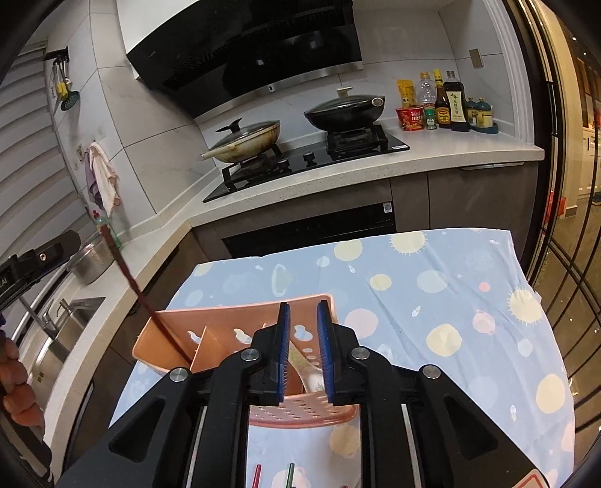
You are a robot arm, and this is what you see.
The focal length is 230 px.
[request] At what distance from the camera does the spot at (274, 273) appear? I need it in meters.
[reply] Around 0.421 meters.
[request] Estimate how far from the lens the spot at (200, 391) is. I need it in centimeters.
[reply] Around 6.4 centimeters.
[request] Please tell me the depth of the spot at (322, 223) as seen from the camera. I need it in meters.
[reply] Around 0.720 meters.
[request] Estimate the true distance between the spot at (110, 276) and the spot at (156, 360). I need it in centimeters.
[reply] Around 64.7 centimeters.
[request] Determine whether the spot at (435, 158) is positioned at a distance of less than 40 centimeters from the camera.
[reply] No.
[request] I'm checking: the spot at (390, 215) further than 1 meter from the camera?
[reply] No.
